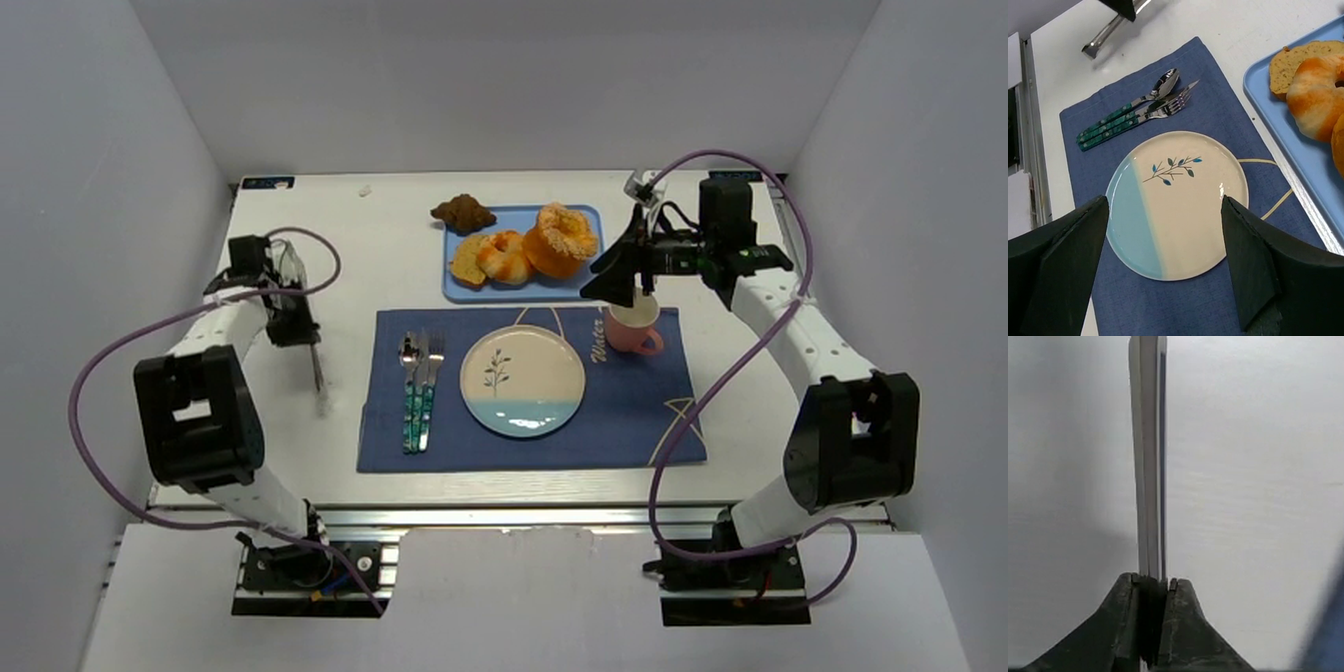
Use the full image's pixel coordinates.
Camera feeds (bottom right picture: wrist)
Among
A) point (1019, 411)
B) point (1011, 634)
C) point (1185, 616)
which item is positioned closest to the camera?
point (1185, 616)

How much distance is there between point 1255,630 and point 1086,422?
11.4 centimetres

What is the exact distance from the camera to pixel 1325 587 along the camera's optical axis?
0.675ft

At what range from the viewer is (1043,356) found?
0.153 metres

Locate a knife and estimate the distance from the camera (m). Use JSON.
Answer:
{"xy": [1146, 420], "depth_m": 0.166}

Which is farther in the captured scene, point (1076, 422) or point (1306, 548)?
point (1306, 548)

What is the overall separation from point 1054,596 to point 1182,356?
0.100 metres

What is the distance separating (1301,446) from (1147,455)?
0.187ft

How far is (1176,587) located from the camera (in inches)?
5.20

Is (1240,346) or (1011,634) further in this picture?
(1011,634)

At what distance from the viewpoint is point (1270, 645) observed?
0.698 ft

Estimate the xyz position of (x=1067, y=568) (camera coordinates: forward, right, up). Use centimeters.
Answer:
(18.1, -4.1, -2.4)

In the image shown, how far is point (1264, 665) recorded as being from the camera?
21.7 cm

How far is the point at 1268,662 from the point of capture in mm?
217

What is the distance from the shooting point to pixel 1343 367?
6.76 inches

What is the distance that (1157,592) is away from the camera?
0.128 meters

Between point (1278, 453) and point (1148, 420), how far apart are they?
1.95 inches

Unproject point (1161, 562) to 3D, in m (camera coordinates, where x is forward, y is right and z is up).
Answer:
(0.187, -0.006, -0.023)
